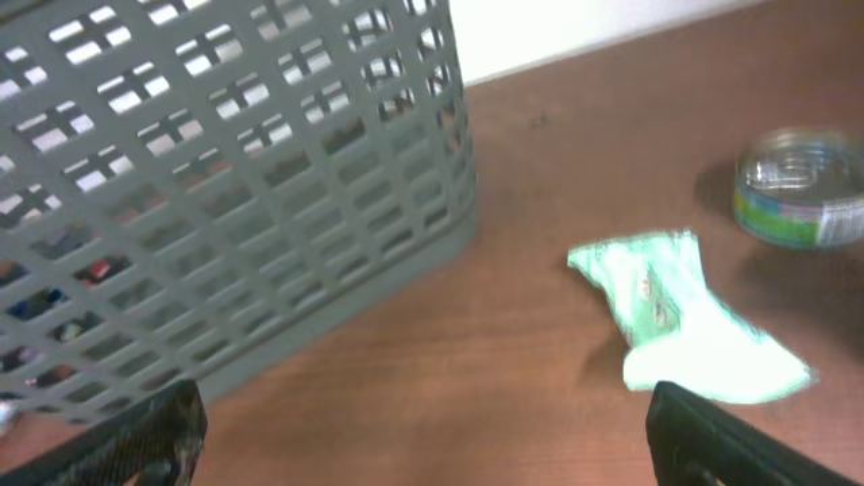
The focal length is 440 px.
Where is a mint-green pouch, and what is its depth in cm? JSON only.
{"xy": [699, 350], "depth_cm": 20.4}
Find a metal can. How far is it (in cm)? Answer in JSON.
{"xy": [799, 170], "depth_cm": 27.2}
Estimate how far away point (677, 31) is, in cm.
51.0
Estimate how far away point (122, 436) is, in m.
0.07
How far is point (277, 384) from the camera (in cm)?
32.8
